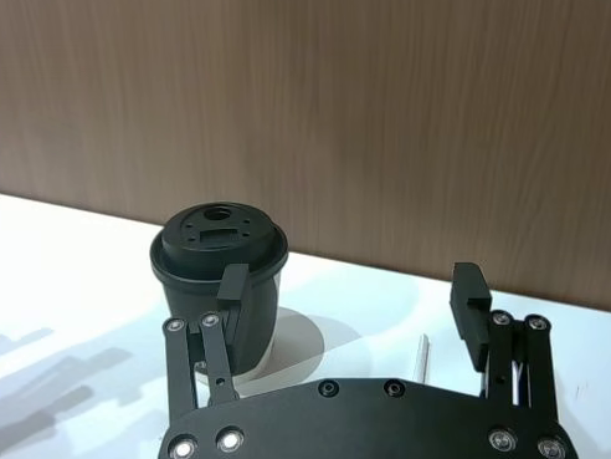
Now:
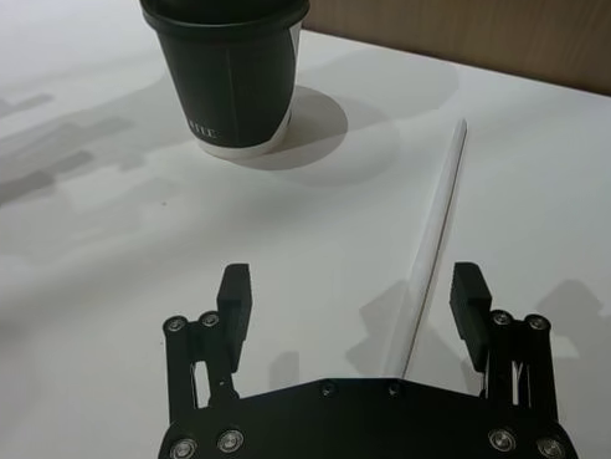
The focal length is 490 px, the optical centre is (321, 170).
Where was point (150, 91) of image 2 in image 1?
[145, 319]
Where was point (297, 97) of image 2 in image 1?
[278, 318]
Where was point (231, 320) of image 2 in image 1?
on the gripper
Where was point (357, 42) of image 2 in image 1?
[327, 260]
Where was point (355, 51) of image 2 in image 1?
[327, 269]
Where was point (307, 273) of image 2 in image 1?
out of view
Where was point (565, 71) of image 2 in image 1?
[507, 280]
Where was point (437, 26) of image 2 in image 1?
[395, 246]
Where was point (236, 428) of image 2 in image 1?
on the gripper
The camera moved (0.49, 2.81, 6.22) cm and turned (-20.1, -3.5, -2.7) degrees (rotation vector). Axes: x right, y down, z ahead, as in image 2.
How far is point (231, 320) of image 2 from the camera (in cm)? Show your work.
In image 1: it moves with the camera, so can't triangulate
Depth by eye ≈ 14.9 cm
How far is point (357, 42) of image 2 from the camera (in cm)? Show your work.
In image 1: (327, 260)
Lens distortion: small
With the camera's turn undone = (327, 260) rotated by (20.1, 3.5, 2.7) degrees = (357, 87)
Disparity in y = 87 − 42 = 45 px
Pixels from centre = 87 − 170 = -83 px
Depth = (focal length × move down − pixels from centre × move ahead) / disparity = (490 × 2.81 − (-83) × 6.22) / 45 = (1376.9 − (-516.26)) / 45 = 1893.16 / 45 = 42.1 cm
